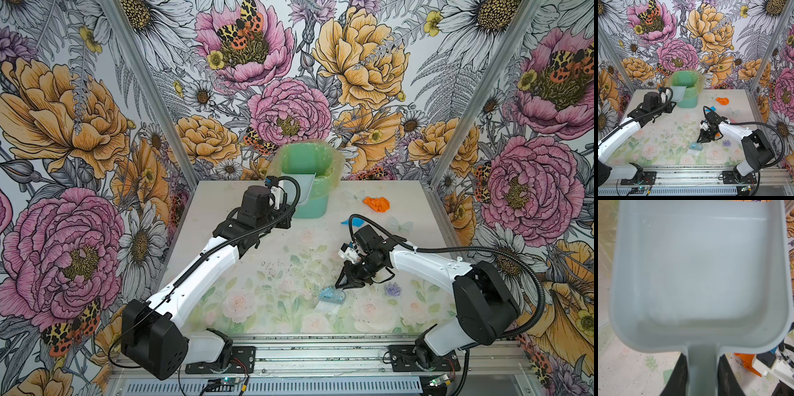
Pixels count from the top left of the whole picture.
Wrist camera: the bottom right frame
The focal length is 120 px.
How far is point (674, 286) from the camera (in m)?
0.10
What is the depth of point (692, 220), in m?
0.10
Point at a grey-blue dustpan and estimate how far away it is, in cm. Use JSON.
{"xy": [702, 265], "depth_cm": 10.2}
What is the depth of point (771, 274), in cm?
9.5
